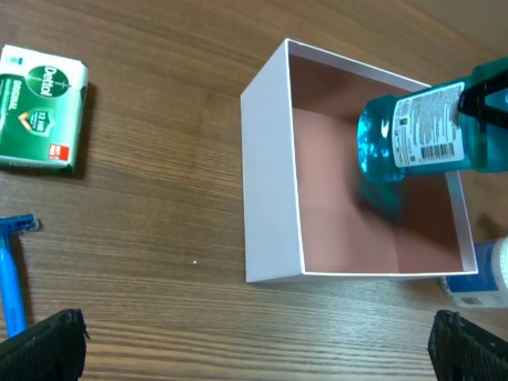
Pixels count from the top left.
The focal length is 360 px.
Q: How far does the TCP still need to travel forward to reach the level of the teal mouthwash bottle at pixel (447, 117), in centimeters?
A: ~19.0 centimeters
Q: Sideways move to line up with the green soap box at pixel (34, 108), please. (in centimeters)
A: 15.9 centimeters to the left
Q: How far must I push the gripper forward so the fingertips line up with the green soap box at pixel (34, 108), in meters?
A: ~0.185 meters
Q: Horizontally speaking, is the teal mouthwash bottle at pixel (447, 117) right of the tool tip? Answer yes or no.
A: yes
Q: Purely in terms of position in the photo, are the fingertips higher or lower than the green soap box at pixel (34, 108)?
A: lower
